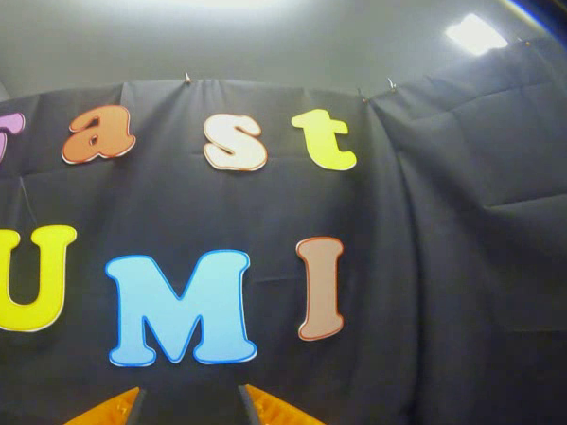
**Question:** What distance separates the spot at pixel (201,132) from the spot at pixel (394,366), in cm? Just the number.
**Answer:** 92.4

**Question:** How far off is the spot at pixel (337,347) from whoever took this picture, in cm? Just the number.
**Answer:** 72.4

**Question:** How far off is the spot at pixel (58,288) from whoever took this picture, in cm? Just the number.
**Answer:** 50.4

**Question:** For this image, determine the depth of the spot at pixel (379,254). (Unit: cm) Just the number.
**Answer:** 81.9

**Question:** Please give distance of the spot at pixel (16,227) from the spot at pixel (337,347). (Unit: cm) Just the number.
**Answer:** 88.0

